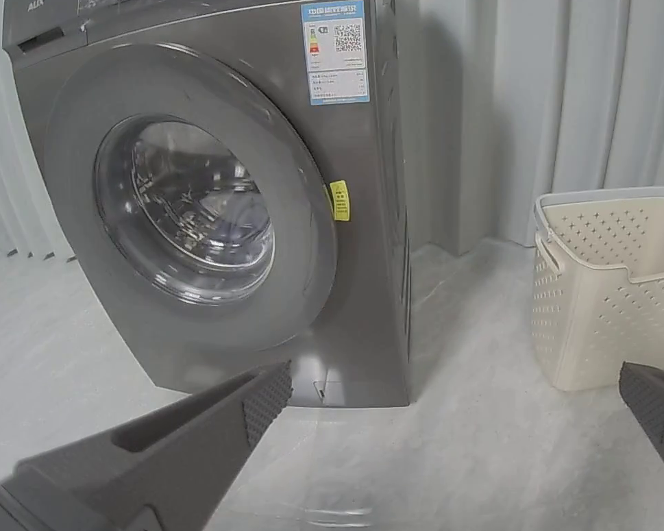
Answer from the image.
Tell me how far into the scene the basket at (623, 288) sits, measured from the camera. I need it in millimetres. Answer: Roughly 440 mm
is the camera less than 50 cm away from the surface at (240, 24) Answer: Yes
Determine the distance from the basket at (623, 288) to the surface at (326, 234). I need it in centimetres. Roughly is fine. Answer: Roughly 46 cm
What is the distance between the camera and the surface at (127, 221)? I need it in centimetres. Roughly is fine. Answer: Roughly 58 cm
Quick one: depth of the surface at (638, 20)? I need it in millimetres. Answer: Roughly 543 mm
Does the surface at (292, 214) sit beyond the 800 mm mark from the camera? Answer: No
